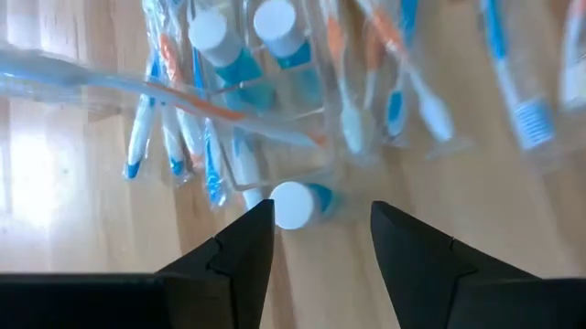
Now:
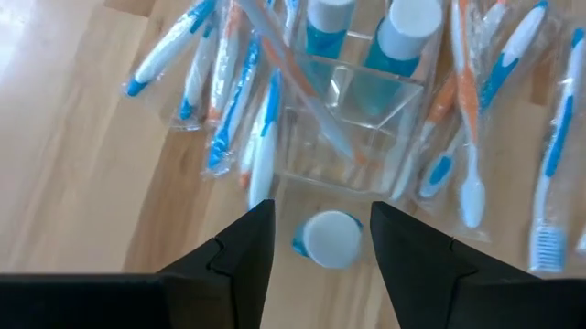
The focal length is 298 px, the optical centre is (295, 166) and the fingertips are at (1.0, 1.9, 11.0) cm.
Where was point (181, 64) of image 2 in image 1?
[157, 134]
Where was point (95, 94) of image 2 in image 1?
[111, 190]
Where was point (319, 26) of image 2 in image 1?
[220, 63]
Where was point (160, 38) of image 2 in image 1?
[133, 123]
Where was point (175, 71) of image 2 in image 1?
[155, 142]
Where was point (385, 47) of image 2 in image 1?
[276, 52]
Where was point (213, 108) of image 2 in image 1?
[193, 154]
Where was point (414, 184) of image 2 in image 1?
[379, 129]
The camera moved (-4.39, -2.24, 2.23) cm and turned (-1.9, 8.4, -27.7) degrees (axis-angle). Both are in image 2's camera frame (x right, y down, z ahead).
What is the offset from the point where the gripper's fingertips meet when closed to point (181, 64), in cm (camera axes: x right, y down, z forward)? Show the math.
Same point in image 1: (157, 134)
Lens distortion: small
With the camera's turn undone = (157, 134) rotated by (1.9, -8.4, 27.7) degrees = (137, 45)
Disparity in x = 137 - 181 = -44 px
Pixels from centre = 137 - 295 = -158 px
Depth = (focal length · move right - pixels from centre · move ahead) / disparity = (298 · (-4.39) - (-158) · 2.23) / (-44) = (-1308.22 - (-352.34)) / (-44) = -955.88 / (-44) = 21.7 cm
Right of the camera ≈ -8.4 cm
Down from the camera ≈ -7.6 cm
From the fingertips = (right, down, depth) - fingertips = (-8.4, -7.6, 21.7) - (1.0, 1.9, 11.0) = (-9.4, -9.5, 10.7) cm
Between the fingers? no
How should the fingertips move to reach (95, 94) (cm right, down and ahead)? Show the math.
Same point in image 1: (111, 190)
Lens distortion: small
With the camera's turn undone = (111, 190) rotated by (1.9, -8.4, 27.7) degrees = (59, 73)
Disparity in x = 59 - 95 = -36 px
Pixels from centre = 59 - 295 = -236 px
Depth = (focal length · move right - pixels from centre · move ahead) / disparity = (298 · (-4.39) - (-236) · 2.23) / (-36) = (-1308.22 - (-526.28)) / (-36) = -781.94 / (-36) = 21.7 cm
Right of the camera ≈ -14.7 cm
Down from the camera ≈ -5.4 cm
From the fingertips = (right, down, depth) - fingertips = (-14.7, -5.4, 21.7) - (1.0, 1.9, 11.0) = (-15.7, -7.3, 10.7) cm
Between the fingers? no
